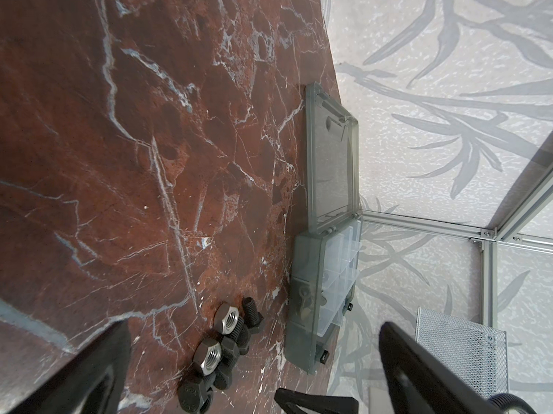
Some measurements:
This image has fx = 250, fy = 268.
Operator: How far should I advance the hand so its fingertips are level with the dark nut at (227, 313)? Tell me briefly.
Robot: 4 inches.
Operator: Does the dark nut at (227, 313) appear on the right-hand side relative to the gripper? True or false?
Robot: false
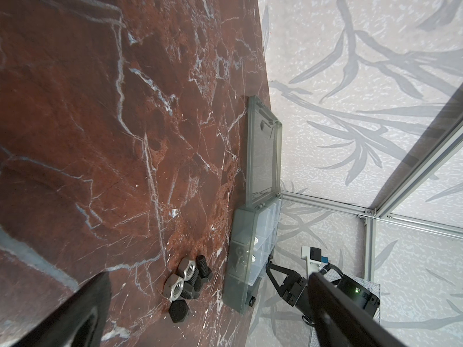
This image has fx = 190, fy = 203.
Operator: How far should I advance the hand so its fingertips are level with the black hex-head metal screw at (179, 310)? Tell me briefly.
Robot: 3 inches.
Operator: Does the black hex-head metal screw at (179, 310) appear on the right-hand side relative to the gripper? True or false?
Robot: false
